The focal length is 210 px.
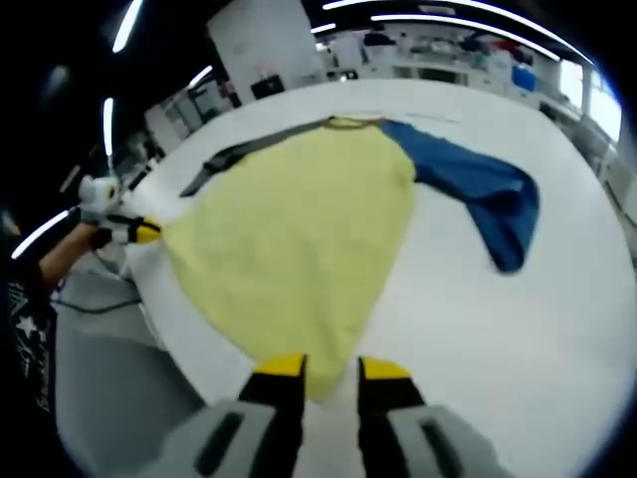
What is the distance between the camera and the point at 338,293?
6.50 inches

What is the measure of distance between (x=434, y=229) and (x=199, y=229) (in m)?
0.32

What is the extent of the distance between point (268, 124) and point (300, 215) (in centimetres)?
50.0

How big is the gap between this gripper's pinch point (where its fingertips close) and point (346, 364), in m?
0.02

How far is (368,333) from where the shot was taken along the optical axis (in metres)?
0.14

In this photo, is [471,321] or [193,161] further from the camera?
[193,161]

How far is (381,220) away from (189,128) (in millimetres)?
6341

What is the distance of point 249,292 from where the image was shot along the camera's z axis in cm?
18.8

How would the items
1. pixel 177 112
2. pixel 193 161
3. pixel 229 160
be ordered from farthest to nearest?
pixel 177 112 > pixel 193 161 > pixel 229 160

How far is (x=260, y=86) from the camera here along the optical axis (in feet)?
6.08

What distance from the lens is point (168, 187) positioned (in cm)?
50.9

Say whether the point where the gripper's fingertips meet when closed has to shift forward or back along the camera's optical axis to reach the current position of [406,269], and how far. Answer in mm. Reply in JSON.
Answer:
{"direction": "forward", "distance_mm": 34}

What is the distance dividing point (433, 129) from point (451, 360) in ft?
1.22

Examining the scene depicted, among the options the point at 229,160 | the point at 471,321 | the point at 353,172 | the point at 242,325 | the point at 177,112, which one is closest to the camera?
the point at 471,321

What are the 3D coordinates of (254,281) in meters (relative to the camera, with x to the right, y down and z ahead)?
(-0.071, 0.022, 0.194)

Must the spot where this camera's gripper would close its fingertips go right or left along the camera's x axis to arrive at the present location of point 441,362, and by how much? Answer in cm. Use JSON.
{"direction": "right", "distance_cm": 6.6}

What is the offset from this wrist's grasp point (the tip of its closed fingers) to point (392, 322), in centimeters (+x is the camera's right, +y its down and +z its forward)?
(3.6, -1.0, 1.4)

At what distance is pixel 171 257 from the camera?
26.7cm

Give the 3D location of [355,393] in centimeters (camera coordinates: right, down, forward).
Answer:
(1.9, 9.1, 11.9)

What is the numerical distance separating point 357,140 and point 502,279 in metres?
0.29

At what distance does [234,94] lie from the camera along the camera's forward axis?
2.30 m

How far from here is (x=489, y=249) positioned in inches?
5.85

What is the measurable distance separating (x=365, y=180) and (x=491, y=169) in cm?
18.3

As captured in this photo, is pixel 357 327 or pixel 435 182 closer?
pixel 357 327

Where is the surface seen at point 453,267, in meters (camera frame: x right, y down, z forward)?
(0.104, 0.007, 0.151)

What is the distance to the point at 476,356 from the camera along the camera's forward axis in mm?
108

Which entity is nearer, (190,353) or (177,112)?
(190,353)
